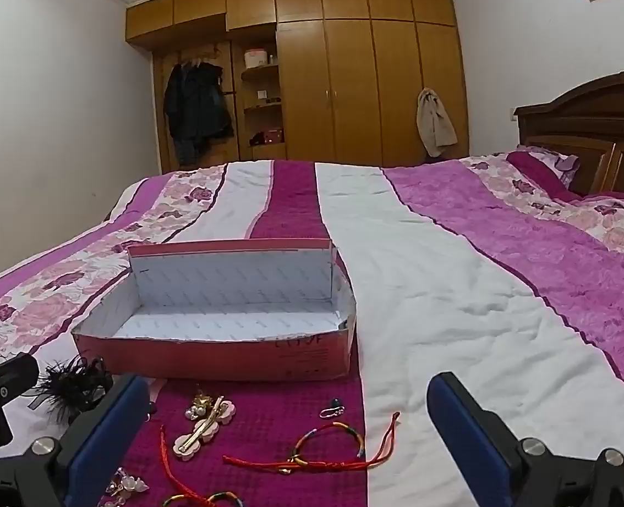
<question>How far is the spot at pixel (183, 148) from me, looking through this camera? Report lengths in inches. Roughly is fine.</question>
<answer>121 in.</answer>
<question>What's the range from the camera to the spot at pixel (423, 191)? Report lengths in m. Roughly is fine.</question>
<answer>1.17 m.</answer>
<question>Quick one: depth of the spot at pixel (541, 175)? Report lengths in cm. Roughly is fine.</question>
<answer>123 cm.</answer>
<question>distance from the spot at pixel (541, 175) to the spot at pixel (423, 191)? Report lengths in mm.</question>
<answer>647 mm.</answer>
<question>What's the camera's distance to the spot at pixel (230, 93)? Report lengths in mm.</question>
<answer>3000 mm.</answer>
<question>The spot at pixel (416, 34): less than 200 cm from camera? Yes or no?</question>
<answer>No.</answer>
